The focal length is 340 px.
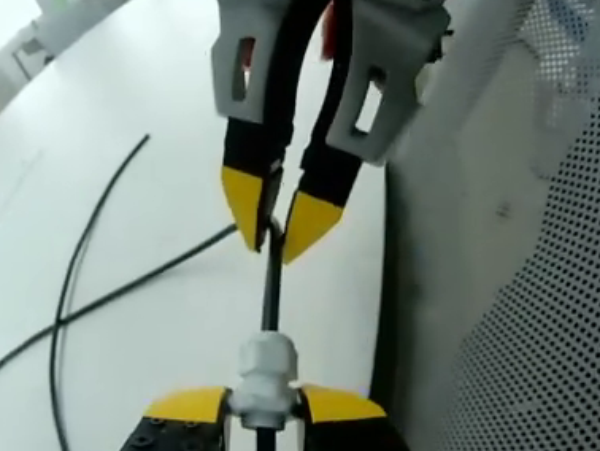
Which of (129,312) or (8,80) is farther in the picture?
(8,80)

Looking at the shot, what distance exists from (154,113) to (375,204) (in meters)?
0.34

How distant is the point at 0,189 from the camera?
433 millimetres

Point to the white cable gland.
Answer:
(265, 373)

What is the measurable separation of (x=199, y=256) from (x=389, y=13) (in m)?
0.23

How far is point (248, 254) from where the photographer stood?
0.27 meters

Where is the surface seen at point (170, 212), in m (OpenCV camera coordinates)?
(-0.125, -0.014, 0.309)

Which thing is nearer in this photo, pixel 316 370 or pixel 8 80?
pixel 316 370

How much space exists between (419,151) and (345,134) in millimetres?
174

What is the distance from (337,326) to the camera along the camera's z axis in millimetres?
220

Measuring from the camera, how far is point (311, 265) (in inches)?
9.85

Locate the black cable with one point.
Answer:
(272, 289)

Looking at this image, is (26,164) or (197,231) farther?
(26,164)

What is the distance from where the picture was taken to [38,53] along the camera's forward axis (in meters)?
2.04

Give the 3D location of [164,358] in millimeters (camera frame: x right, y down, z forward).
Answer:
(-99, 99, 221)

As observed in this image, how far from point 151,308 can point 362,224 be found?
0.18 meters

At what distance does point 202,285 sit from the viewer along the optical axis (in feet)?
0.84

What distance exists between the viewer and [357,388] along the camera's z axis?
19.2 cm

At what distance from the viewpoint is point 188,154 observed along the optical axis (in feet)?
1.17
